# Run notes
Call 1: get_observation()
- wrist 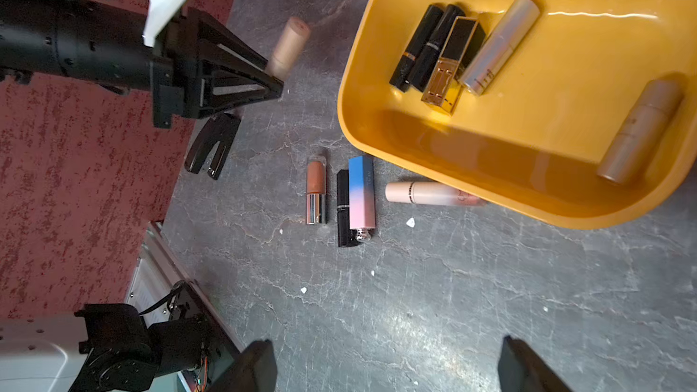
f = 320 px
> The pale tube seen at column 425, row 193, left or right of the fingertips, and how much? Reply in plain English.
36 mm right.
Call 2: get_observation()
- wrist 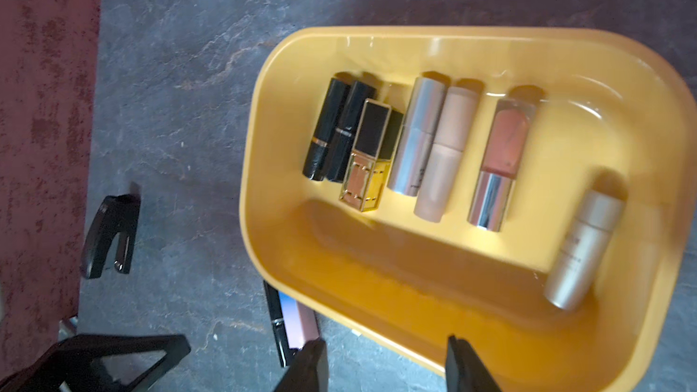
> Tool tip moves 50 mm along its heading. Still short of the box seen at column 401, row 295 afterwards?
Yes.
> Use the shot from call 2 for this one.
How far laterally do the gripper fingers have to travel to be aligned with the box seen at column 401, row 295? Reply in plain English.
My estimate is 12 mm right.
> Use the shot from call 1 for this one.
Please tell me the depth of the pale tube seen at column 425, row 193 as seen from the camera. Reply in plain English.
Depth: 279 mm.
